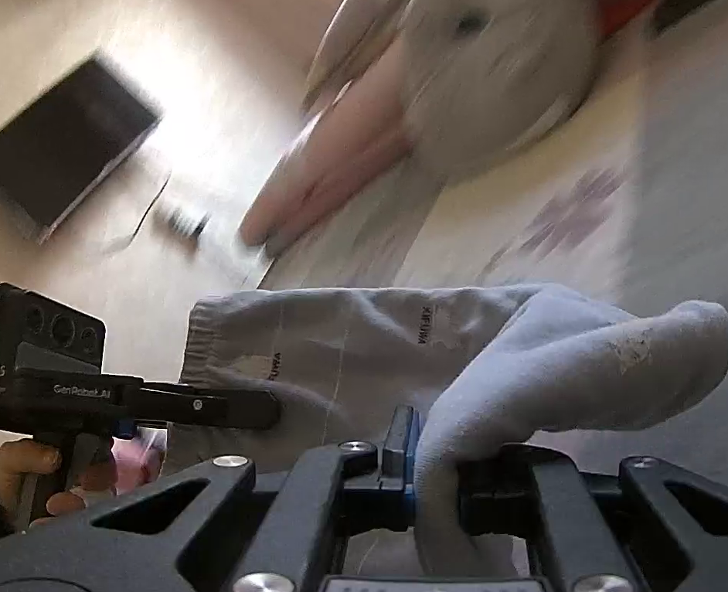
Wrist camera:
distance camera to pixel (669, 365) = 10.2cm.
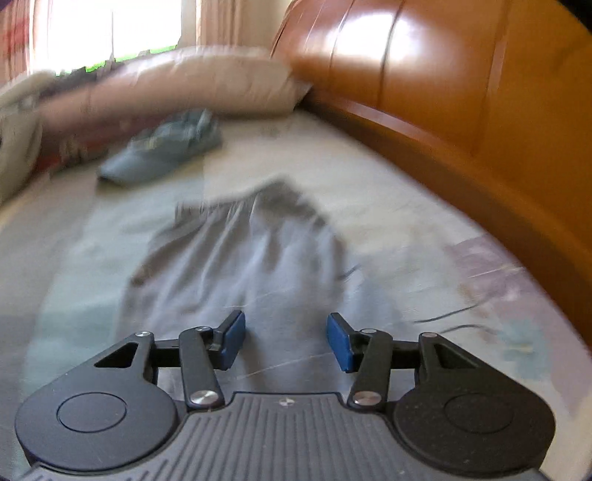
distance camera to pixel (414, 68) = 35.5cm.
